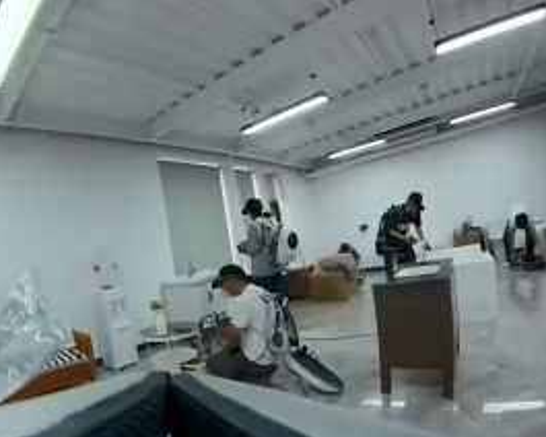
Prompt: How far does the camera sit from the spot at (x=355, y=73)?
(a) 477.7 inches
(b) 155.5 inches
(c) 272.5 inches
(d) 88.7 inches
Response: b

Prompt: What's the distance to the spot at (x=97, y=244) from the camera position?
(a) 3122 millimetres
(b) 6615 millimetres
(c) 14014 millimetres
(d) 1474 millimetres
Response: a

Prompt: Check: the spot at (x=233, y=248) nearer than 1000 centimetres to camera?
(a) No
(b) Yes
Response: b

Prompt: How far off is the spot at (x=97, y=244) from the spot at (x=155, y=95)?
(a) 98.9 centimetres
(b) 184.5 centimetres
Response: b

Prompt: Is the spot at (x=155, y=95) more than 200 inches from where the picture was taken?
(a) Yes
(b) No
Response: b

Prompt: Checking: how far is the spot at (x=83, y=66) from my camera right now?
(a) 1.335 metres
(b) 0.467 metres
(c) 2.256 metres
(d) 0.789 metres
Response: c

